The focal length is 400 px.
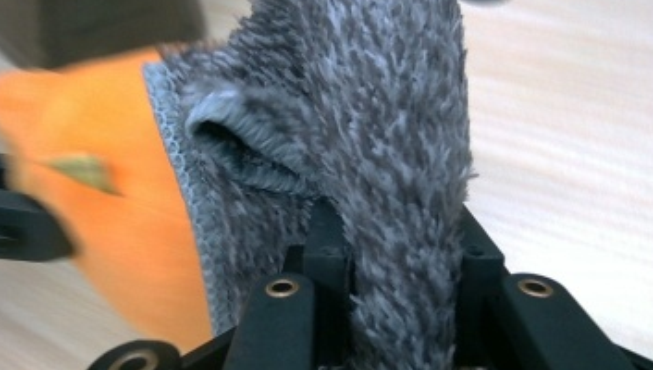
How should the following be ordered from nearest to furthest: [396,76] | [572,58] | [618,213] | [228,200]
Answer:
[396,76] < [228,200] < [618,213] < [572,58]

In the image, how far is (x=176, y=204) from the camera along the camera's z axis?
0.349ft

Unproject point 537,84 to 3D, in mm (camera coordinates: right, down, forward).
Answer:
(139, -66, 257)

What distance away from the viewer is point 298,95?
0.09 meters

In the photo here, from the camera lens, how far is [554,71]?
0.26 metres

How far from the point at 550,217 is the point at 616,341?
0.06m

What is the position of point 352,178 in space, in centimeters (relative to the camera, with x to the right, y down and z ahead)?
(0.5, -0.1, 7.5)

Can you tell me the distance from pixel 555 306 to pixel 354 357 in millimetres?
37

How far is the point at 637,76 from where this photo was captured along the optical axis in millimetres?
252

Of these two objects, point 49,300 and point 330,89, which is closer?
point 330,89

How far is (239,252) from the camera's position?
0.10 metres

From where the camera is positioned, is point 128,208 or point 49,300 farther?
point 49,300

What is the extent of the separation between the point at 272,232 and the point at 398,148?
4.2 centimetres

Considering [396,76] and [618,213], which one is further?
[618,213]

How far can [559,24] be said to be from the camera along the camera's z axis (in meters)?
0.29

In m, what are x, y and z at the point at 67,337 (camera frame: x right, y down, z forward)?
(-0.123, 0.073, 0.196)

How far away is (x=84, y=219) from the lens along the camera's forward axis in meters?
0.11

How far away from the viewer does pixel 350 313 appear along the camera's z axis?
2.93 inches

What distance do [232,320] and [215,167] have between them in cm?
3.7

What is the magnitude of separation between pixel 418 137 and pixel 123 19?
0.882 ft

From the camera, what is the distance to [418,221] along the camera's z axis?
0.07 meters

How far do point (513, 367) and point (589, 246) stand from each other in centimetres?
16.5

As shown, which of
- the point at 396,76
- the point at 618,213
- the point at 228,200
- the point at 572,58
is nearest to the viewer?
the point at 396,76
